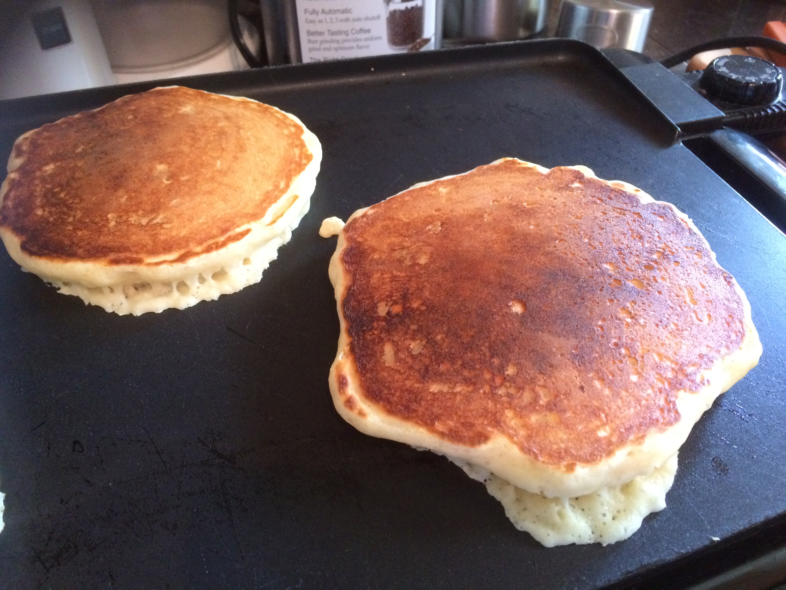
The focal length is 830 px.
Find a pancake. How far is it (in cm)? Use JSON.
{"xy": [534, 326], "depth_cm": 28.4}
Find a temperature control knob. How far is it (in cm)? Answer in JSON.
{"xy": [742, 79], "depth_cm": 39.8}
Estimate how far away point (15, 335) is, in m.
0.312
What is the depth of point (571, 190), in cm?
33.8
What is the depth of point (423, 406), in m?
0.273
